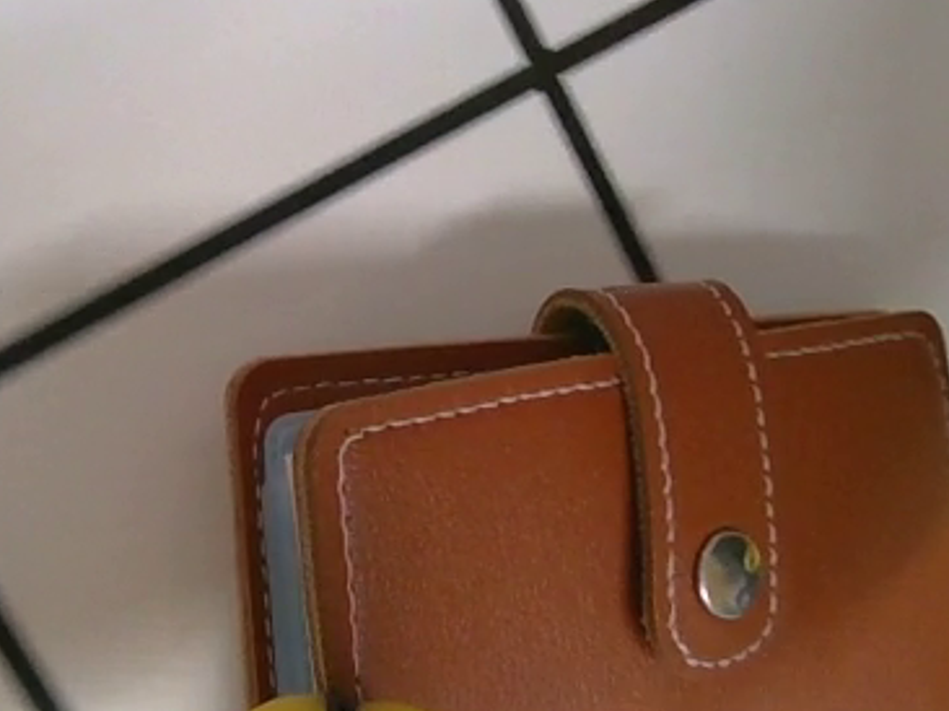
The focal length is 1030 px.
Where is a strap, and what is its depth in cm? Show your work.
Location: (683, 343)
Edges: (630, 286), (761, 647)
Apparent size = √((761 - 630)² + (647 - 286)²) = 384 px
Real size ≈ 4.4 cm
Depth = focal length · real size / apparent size = 1030 · 4.4 / 384 = 11.8 cm
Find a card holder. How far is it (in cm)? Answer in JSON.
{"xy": [649, 538], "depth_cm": 11.0}
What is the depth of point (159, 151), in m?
0.130
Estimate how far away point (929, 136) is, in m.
0.157
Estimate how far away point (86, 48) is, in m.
0.128
